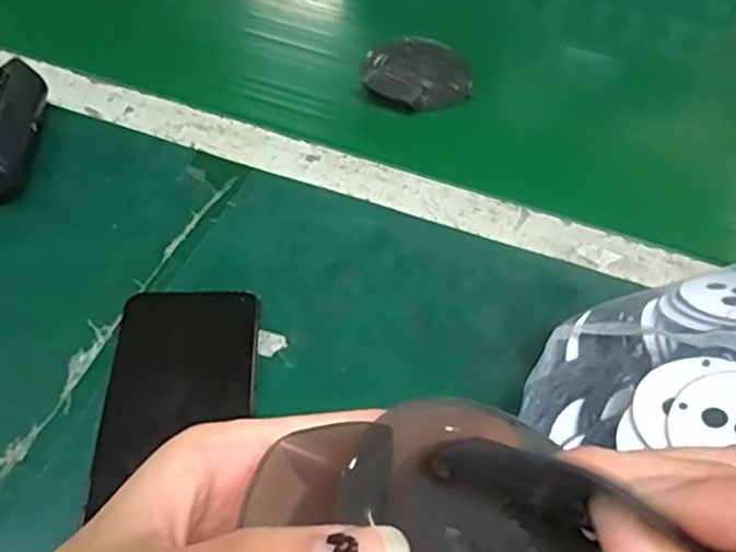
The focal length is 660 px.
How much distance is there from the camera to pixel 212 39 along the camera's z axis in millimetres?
1017

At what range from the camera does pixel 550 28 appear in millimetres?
790

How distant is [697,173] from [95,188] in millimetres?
792

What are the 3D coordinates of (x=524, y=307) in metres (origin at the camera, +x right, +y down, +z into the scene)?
(0.094, 0.019, 0.396)

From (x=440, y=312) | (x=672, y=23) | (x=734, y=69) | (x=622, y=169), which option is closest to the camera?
(x=440, y=312)

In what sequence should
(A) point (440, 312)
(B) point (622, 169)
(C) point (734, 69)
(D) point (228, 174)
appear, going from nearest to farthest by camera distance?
(A) point (440, 312), (D) point (228, 174), (C) point (734, 69), (B) point (622, 169)

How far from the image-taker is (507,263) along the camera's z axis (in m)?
0.419

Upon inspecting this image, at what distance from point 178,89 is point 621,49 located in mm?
658

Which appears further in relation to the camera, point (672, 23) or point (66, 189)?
point (672, 23)

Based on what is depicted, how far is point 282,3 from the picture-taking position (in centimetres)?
98.3

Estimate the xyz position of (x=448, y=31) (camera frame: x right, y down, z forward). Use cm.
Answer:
(10.6, -32.0, 86.3)

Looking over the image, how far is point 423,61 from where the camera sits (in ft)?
1.763

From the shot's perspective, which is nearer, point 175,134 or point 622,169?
point 175,134

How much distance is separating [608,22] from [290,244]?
544 mm

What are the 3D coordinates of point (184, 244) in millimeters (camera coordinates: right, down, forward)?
(-112, -19, 410)

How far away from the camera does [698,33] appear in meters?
0.723

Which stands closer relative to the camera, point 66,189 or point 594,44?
point 66,189

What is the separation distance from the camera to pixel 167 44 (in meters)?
1.022

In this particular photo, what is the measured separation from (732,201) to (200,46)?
809 mm

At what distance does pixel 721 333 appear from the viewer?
323 millimetres

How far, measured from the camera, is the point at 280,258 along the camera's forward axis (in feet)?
1.331

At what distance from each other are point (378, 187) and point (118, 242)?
6.64 inches

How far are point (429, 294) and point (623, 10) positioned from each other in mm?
519
